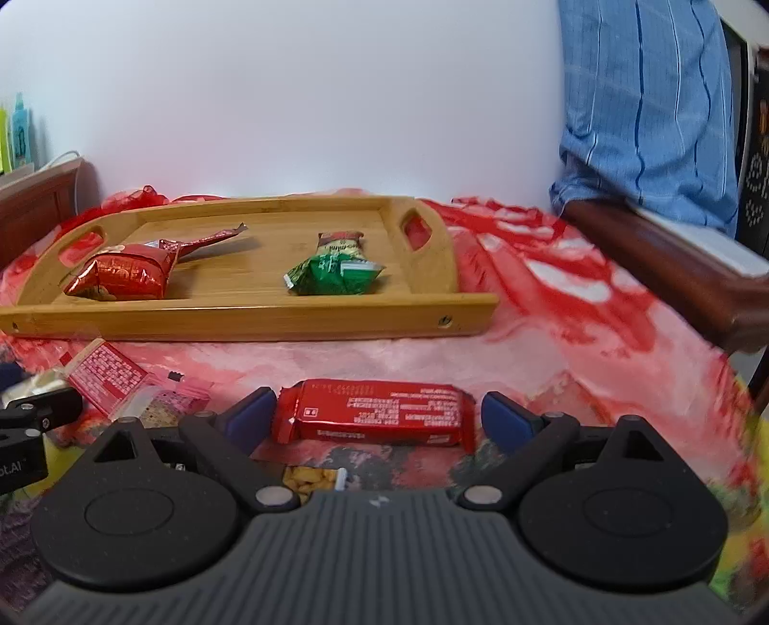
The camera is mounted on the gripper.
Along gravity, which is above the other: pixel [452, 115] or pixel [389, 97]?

pixel [389, 97]

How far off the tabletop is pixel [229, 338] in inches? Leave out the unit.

0.0

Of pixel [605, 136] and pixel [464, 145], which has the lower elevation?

pixel [464, 145]

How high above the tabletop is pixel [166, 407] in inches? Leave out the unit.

0.8

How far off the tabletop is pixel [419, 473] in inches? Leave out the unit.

0.0

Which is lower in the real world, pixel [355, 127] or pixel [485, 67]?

pixel [355, 127]

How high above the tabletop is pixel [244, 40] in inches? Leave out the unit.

9.3

